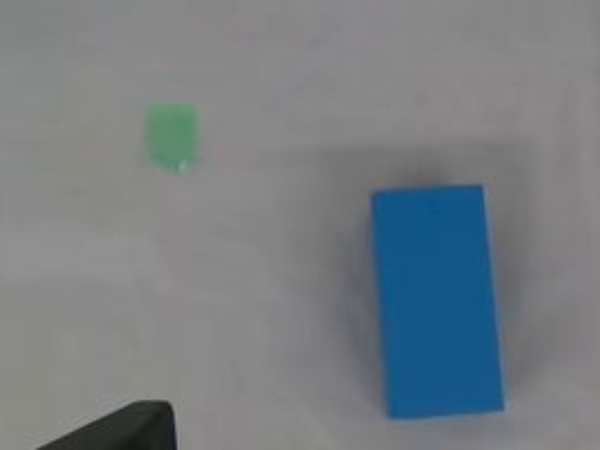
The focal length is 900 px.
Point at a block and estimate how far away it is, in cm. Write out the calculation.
Location: (432, 235)
Opposite edges: (427, 186), (446, 415)
Apparent size = sqrt((446 - 427)^2 + (415 - 186)^2) = 230 px
Real size ≈ 7.8 cm
Depth = focal length * real size / apparent size = 900 * 7.8 / 230 = 30.5 cm
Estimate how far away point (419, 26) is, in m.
0.355
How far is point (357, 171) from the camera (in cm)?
34.7
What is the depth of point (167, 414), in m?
0.105
